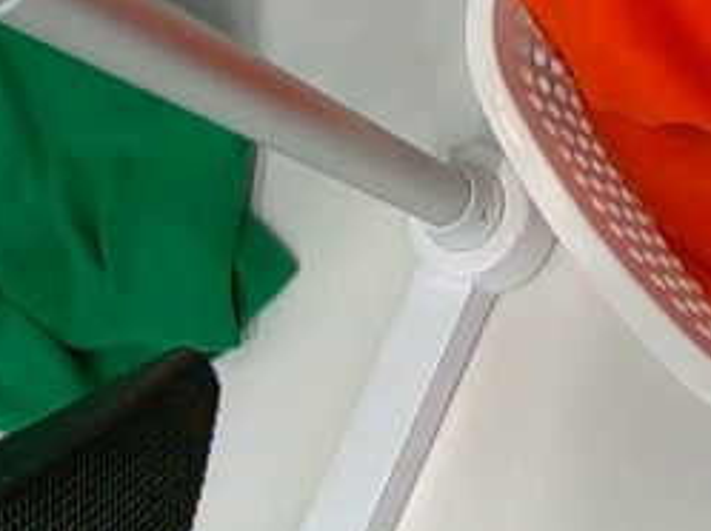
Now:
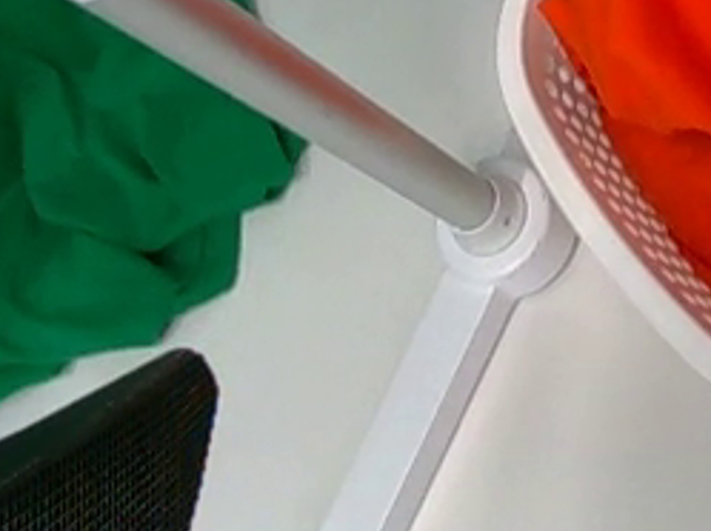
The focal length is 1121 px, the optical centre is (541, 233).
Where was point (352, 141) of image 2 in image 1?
[309, 140]
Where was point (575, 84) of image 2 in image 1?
[552, 67]
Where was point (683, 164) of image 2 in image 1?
[673, 156]
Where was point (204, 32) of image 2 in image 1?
[132, 47]
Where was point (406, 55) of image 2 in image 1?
[371, 29]
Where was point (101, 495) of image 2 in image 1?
on the gripper
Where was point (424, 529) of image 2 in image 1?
out of view
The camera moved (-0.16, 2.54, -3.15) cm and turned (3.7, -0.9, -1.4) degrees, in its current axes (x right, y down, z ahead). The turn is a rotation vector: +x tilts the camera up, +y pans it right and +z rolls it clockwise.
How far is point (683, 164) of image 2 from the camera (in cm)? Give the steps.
Match in image 1: (673, 156)
Lens distortion: small
Corrected for the turn = (673, 156) rotated by (-3.7, 0.9, 1.4) degrees = (692, 232)
Shift in y = 232 - 164 = 68 px
Pixels from centre = 232 - 233 = -1 px
Depth = (focal length × move down - pixels from centre × move ahead) / shift = (1121 × 2.54 - (-1) × (-3.15)) / 68 = (2847.34 - 3.15) / 68 = 2844.19 / 68 = 41.8 cm
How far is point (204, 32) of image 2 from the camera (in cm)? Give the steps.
Match in image 1: (132, 47)
Lens distortion: small
Corrected for the turn = (132, 47) rotated by (-3.7, 0.9, 1.4) degrees = (159, 112)
Shift in y = 112 - 32 = 80 px
Pixels from centre = 112 - 233 = -121 px
Depth = (focal length × move down - pixels from centre × move ahead) / shift = (1121 × 2.54 - (-121) × (-3.15)) / 80 = (2847.34 - 381.15) / 80 = 2466.19 / 80 = 30.8 cm
